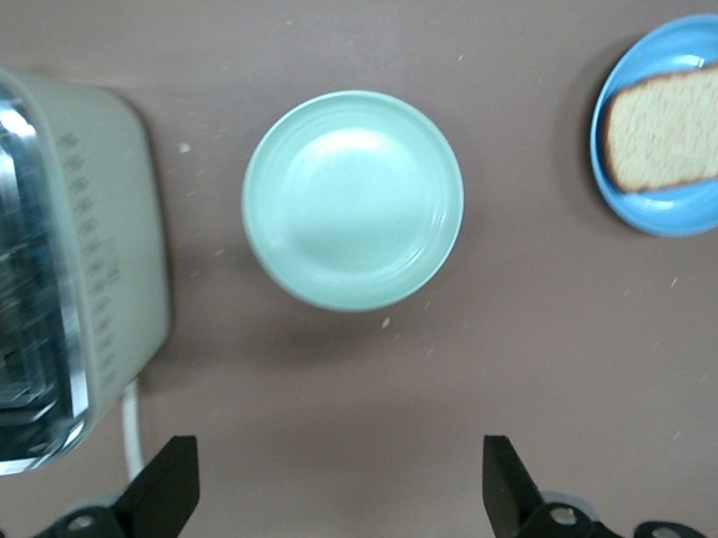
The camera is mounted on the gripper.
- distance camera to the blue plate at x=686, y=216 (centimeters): 47.4
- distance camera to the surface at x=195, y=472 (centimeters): 15.1
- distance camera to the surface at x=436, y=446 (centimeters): 53.8
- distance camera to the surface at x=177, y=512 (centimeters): 13.7
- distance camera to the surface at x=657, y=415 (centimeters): 54.9
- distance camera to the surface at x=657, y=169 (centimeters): 45.3
